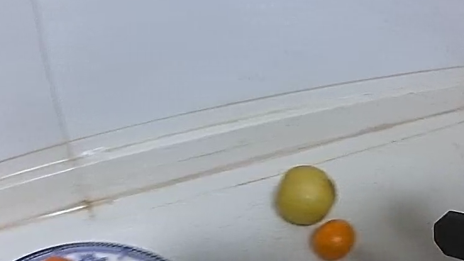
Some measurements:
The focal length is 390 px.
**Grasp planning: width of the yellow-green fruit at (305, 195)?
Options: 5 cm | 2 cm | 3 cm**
5 cm

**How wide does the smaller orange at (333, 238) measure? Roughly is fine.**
3 cm

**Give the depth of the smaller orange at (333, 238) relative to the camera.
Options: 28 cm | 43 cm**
28 cm

